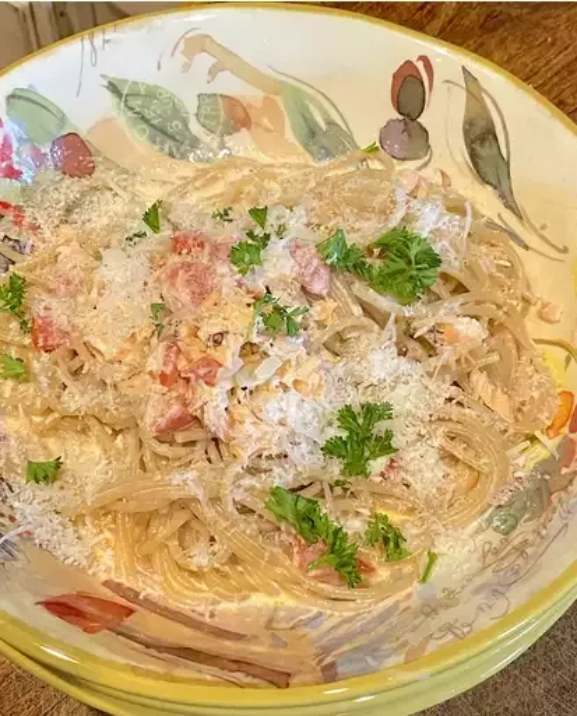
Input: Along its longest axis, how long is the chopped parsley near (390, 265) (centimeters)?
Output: roughly 4.4 centimetres
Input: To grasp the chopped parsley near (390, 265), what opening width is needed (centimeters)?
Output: roughly 2.3 centimetres
